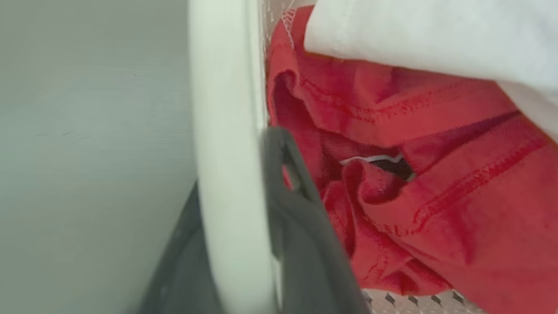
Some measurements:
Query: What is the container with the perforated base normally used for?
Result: It is normally used for holding items such as clothes or laundry.
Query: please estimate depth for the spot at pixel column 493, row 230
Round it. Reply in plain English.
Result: I'd say 16 cm.
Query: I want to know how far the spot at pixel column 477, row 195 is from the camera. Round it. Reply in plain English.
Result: The depth is 16 cm.
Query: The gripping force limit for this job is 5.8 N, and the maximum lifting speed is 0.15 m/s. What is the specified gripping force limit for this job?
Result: The gripping force limit for this job is 5.8 N.
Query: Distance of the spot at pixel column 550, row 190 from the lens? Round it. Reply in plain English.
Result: The depth is 16 cm.
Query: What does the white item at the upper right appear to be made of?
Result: Woven or knitted fabric
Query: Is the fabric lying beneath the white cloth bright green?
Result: No, the fabric beneath the white cloth is red.
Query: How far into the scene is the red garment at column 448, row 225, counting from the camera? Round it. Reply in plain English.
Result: Roughly 17 cm.
